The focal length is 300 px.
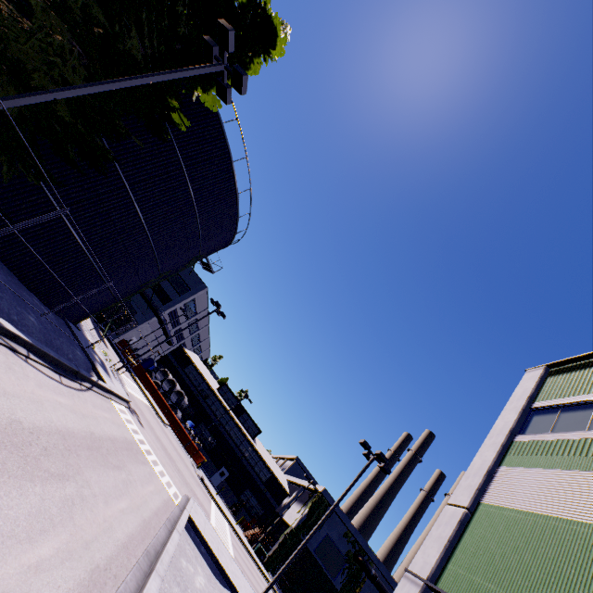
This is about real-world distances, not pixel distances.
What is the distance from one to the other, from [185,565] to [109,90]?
56.0 feet

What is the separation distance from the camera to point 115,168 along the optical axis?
14195 millimetres

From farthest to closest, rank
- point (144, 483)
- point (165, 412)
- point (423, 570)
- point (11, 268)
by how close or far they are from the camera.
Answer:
1. point (165, 412)
2. point (11, 268)
3. point (144, 483)
4. point (423, 570)

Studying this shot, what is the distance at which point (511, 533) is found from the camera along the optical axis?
26.0 ft

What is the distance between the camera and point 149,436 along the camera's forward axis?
66.9ft

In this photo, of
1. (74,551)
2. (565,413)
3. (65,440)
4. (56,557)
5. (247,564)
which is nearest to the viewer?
(56,557)

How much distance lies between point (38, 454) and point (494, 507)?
479 inches

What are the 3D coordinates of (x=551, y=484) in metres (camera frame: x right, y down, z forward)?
(7.12, 5.23, 8.27)

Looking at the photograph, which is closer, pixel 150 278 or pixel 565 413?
pixel 565 413

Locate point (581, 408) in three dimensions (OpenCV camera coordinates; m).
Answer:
(9.58, 3.75, 9.97)

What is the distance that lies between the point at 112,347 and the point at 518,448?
130ft

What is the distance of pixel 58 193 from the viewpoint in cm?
1315

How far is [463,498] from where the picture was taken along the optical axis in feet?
32.4

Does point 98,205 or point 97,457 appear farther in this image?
point 98,205

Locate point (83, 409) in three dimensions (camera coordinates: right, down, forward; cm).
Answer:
(-787, 416, 1097)

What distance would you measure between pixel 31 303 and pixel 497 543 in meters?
18.9

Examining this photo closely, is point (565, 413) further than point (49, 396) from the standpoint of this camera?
Yes

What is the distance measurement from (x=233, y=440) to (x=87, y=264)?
40.4 metres

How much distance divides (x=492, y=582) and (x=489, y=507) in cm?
229

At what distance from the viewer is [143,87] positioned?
10.3 metres

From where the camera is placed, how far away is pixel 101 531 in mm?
6621

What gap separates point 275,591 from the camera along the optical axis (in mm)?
29922

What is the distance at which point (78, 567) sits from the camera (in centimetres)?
514
